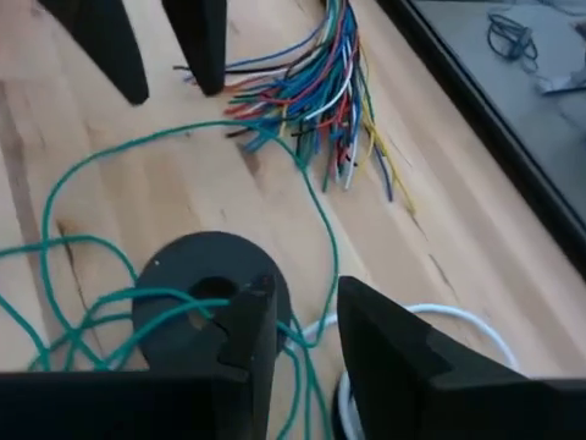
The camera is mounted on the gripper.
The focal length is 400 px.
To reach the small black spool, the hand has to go left.
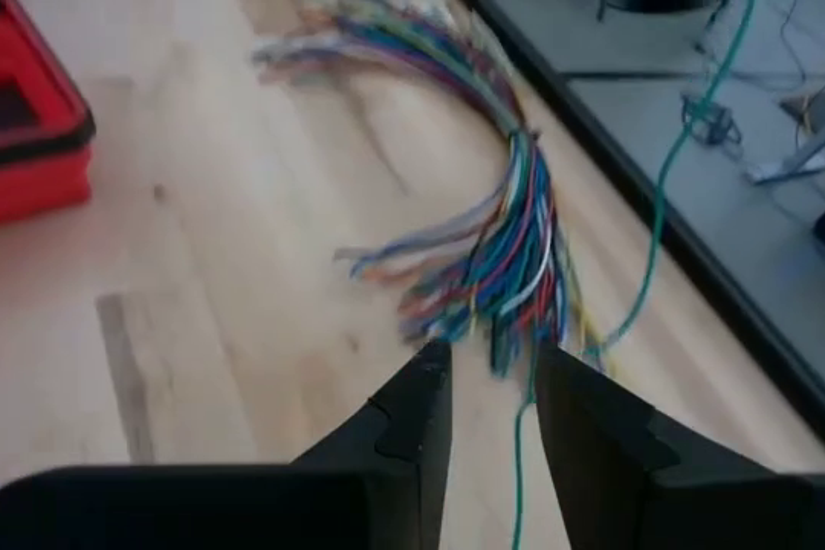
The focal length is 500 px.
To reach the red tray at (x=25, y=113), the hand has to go left.
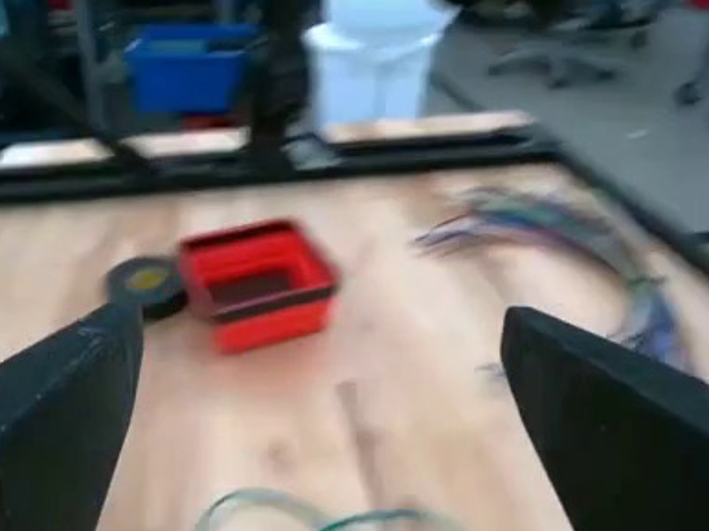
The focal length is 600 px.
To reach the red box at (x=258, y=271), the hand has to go left.
